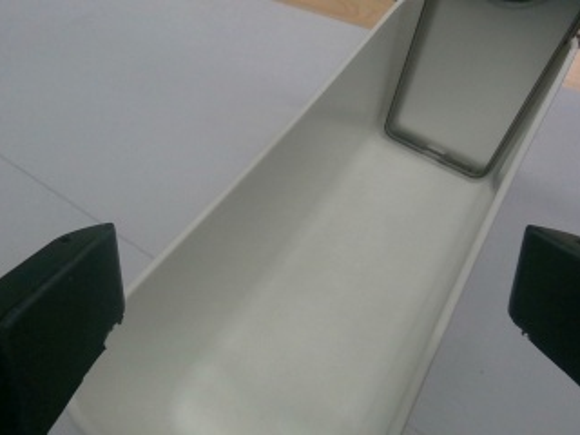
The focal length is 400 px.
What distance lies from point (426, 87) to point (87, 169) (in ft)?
0.835

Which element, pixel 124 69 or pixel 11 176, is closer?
pixel 11 176

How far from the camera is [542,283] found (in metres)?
0.083

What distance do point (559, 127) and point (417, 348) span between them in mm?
213

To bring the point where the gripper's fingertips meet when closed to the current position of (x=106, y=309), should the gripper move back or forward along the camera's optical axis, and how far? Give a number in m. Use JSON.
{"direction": "back", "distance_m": 0.032}

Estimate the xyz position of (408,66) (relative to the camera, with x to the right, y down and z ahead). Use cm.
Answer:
(7.9, -10.1, 26.5)

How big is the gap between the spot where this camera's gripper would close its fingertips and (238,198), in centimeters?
6.4

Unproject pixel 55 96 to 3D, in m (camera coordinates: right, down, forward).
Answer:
(-0.212, -0.109, 0.348)

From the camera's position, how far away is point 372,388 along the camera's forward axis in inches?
8.09

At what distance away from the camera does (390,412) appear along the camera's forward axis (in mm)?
200

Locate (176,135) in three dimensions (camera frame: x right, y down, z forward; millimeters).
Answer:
(-92, -67, 317)

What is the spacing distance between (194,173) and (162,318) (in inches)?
6.05

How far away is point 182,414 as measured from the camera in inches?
7.78

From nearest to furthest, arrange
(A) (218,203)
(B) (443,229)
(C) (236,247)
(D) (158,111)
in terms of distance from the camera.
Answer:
(A) (218,203) < (C) (236,247) < (B) (443,229) < (D) (158,111)

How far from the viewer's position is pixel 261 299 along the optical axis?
229 mm

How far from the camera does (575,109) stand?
313 mm

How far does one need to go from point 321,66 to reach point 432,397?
283mm

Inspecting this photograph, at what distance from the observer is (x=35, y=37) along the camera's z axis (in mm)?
403

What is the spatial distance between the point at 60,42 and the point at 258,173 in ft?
1.161

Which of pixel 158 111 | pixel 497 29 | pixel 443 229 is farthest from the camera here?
pixel 158 111

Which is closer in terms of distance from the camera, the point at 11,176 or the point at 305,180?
the point at 305,180

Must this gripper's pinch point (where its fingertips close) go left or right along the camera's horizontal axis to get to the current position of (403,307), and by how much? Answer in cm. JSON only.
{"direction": "right", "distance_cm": 6.0}

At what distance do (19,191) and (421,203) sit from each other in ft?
0.959

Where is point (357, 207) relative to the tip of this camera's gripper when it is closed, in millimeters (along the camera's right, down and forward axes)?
(40, -13, 153)

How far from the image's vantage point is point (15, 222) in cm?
27.2

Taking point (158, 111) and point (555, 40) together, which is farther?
point (158, 111)

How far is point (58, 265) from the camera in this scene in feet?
0.220
